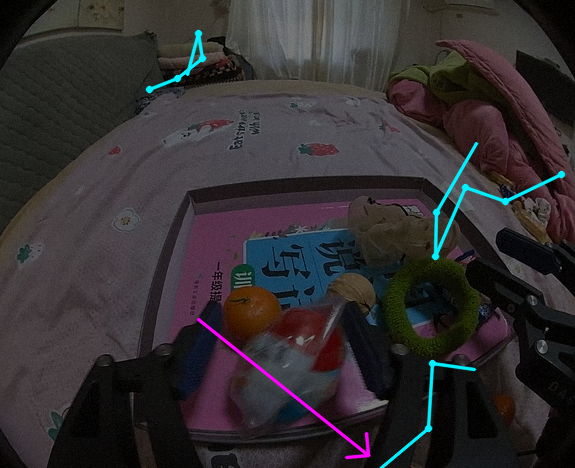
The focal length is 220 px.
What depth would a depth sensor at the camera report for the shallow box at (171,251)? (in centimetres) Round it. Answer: 17 cm.
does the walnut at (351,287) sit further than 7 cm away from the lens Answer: Yes.
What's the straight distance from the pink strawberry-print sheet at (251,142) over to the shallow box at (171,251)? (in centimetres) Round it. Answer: 28 cm.
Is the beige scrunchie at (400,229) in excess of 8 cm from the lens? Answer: Yes.
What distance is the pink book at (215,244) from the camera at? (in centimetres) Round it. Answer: 21 cm.
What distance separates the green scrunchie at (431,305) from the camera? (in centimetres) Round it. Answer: 15 cm.
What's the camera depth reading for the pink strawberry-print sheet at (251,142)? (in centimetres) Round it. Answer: 38 cm.
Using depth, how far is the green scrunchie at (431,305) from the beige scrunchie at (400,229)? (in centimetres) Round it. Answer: 7 cm.
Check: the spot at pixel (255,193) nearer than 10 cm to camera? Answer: No.
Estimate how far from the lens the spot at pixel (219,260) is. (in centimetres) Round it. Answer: 19 cm.
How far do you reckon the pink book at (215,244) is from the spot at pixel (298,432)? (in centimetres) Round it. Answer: 17 cm.
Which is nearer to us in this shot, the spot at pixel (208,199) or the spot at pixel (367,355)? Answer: The spot at pixel (367,355).
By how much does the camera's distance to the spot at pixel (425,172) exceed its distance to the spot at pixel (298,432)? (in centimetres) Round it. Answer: 25 cm.
